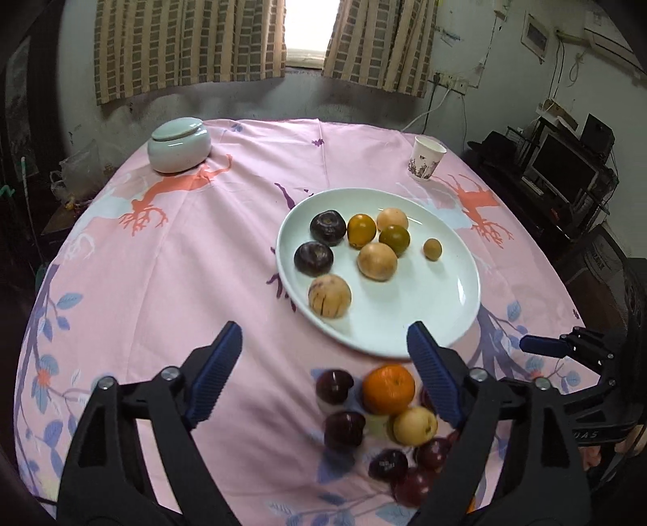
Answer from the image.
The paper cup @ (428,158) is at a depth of 0.443 meters.
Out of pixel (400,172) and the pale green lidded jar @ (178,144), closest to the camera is the pale green lidded jar @ (178,144).
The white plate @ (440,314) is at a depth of 0.264 meters.
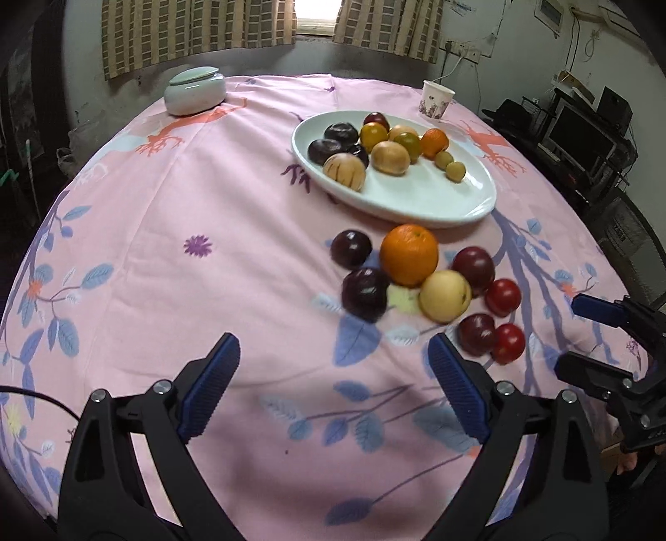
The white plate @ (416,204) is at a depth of 0.257 meters.
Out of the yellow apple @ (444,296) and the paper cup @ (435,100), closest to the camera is the yellow apple.
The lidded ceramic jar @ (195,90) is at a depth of 0.357 meters.
